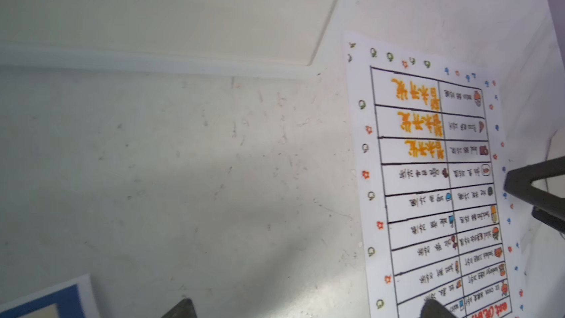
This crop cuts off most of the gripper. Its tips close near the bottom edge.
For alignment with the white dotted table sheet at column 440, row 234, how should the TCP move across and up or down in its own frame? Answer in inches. Right by 4.4 inches, down by 1.5 inches
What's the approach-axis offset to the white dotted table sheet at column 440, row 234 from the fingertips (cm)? About 9.5 centimeters
